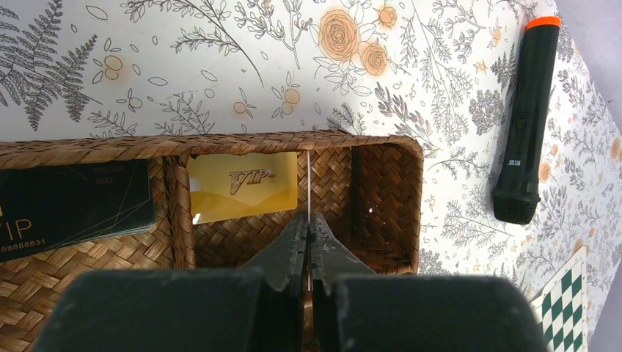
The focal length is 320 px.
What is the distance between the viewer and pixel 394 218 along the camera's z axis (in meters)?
0.238

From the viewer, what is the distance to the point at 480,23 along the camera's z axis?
0.340 meters

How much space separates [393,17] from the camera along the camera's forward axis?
27.9 centimetres

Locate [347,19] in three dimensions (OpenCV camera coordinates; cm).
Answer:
(2.8, -13.1, 25.6)

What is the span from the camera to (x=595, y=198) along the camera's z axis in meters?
0.577

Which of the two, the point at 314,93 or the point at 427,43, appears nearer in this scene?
the point at 314,93

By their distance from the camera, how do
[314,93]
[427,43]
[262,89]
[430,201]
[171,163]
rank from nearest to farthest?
[171,163]
[262,89]
[314,93]
[427,43]
[430,201]

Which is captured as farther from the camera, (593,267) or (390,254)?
(593,267)

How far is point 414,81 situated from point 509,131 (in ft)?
0.552

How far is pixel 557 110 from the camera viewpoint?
1.495 feet

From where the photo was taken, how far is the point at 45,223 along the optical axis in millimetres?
169

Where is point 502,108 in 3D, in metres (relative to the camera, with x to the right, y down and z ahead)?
(0.233, -0.087, 0.384)

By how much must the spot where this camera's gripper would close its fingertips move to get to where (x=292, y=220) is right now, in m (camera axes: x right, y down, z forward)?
(-0.006, -0.002, -0.020)

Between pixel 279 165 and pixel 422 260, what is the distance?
215 millimetres

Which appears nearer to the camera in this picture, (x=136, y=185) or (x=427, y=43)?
(x=136, y=185)

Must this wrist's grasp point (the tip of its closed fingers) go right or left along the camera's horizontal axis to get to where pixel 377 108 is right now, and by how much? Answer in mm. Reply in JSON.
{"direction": "right", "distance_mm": 61}

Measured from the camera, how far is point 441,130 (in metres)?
0.334

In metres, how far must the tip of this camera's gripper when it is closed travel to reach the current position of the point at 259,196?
0.085

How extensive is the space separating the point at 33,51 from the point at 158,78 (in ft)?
0.195

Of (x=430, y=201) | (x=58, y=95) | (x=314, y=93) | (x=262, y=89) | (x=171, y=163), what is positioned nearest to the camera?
(x=171, y=163)

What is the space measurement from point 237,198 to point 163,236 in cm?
5.4

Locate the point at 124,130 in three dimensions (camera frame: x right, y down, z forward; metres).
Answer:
(-0.114, -0.029, 0.189)

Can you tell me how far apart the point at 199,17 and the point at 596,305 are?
90.2 cm

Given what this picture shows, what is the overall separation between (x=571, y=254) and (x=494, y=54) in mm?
427

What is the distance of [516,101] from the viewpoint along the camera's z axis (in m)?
0.377

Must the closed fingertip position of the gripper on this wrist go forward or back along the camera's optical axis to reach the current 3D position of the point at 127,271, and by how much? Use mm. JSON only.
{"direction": "back", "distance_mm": 115}

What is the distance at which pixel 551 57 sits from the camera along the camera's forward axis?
36.3 centimetres
